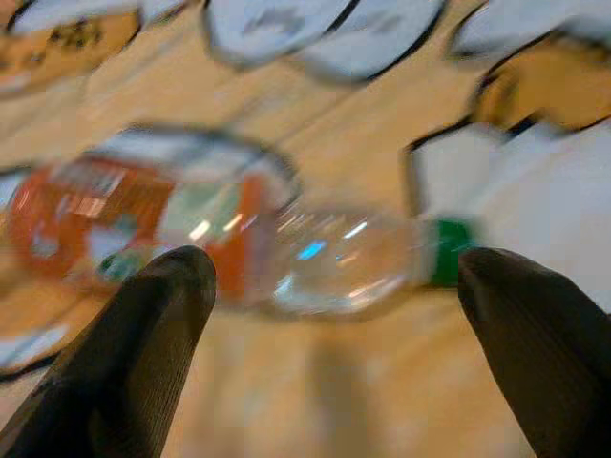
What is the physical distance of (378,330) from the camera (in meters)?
0.160

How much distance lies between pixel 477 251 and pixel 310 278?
0.088m

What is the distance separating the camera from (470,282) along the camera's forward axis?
96 mm

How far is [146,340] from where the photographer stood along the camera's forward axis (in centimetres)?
6.4

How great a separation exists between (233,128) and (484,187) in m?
0.146

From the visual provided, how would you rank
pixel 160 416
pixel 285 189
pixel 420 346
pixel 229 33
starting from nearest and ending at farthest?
pixel 160 416
pixel 420 346
pixel 285 189
pixel 229 33

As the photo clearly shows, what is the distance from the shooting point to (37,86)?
302mm

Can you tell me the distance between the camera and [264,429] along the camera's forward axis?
0.479 ft

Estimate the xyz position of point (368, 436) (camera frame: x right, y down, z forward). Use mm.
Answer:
(23, 77, 140)

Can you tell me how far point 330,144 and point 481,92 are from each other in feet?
0.319

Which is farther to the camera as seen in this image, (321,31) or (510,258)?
(321,31)

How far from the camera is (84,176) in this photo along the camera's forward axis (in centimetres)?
20.4

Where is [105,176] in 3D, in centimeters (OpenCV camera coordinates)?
(-10.5, -2.5, 20.5)

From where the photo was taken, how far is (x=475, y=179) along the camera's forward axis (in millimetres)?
194

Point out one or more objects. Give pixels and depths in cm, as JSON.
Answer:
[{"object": "bottle", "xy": [259, 239], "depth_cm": 18.5}]

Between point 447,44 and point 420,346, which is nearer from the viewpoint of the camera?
point 420,346

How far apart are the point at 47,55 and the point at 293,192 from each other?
27.7 centimetres

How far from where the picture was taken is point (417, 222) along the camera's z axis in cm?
18.3
